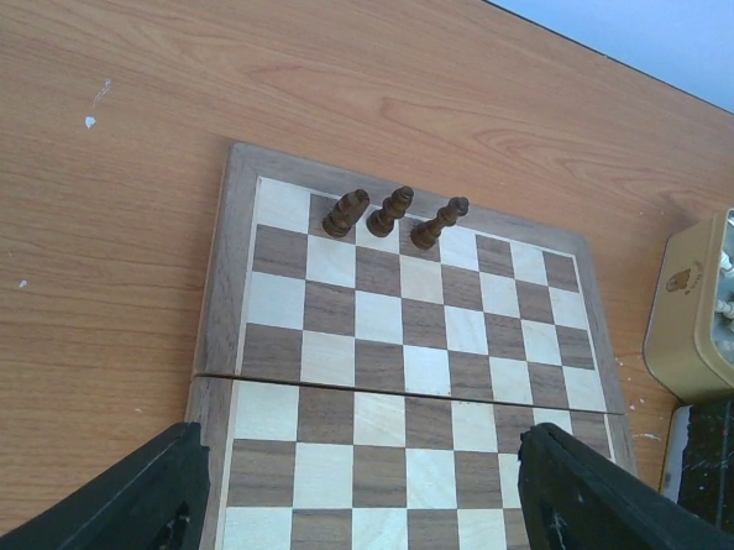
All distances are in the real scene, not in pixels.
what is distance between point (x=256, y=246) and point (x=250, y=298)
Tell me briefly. Taking depth into account, point (x=256, y=246) and point (x=250, y=298) are 0.031m apart.
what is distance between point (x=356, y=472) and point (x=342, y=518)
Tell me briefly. Taking depth into account, point (x=356, y=472) and point (x=342, y=518) are 0.022m apart.
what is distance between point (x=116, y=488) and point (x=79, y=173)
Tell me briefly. Taking depth into account, point (x=116, y=488) and point (x=79, y=173) are 0.256m apart.
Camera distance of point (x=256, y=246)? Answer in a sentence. From where the picture was taken, point (x=256, y=246) is about 0.271m away.
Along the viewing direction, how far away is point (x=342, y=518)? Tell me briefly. In camera coordinates, point (x=342, y=518) has a depth of 0.233m.
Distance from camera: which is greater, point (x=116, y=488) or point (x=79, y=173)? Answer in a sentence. Between point (x=116, y=488) and point (x=79, y=173), the greater distance from the camera belongs to point (x=79, y=173).
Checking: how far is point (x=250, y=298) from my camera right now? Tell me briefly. From the lens, point (x=250, y=298) is about 0.257m away.
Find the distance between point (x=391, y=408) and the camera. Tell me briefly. The image puts point (x=391, y=408) at a depth of 0.266m.
